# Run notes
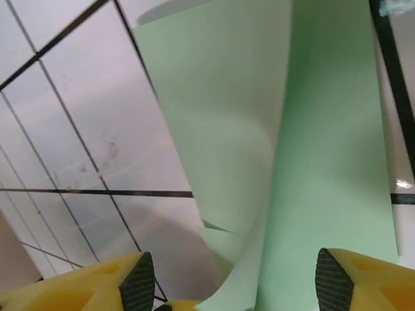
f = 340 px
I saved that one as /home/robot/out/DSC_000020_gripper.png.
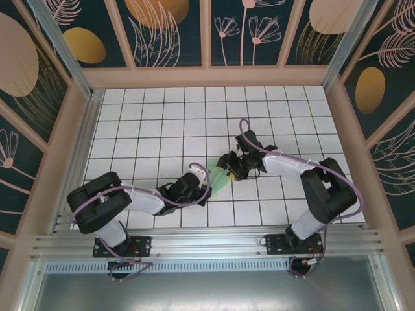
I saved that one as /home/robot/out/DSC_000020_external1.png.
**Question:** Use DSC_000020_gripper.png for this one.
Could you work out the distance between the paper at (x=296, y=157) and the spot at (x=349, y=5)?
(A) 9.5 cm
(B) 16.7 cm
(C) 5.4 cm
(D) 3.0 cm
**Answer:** C

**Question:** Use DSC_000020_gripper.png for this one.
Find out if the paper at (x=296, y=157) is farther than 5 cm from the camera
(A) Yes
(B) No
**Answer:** A

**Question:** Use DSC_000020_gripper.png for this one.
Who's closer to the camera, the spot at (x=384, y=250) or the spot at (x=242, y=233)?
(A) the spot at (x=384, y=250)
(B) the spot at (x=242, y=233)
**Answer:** A

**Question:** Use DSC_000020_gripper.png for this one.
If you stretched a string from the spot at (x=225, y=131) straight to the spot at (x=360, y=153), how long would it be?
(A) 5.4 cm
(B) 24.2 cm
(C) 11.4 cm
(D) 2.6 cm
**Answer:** A

